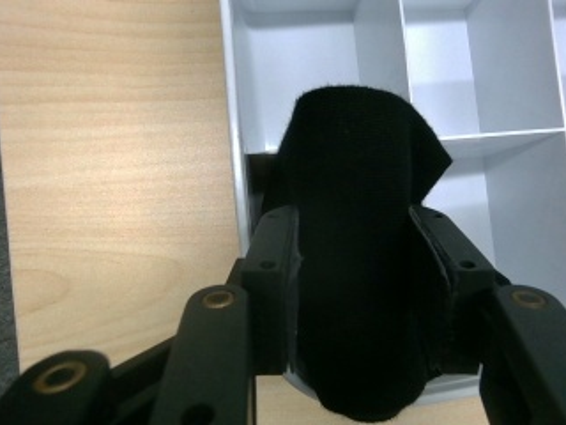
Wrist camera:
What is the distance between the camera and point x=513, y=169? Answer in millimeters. Approximately 167 millimeters
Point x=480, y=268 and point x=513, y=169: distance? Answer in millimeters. Approximately 122 millimeters
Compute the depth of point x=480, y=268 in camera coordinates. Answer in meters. Approximately 0.070 meters
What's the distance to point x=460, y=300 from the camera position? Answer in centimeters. Approximately 7.1 centimeters
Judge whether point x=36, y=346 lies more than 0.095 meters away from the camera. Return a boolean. True
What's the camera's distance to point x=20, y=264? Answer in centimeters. Approximately 17.3 centimeters
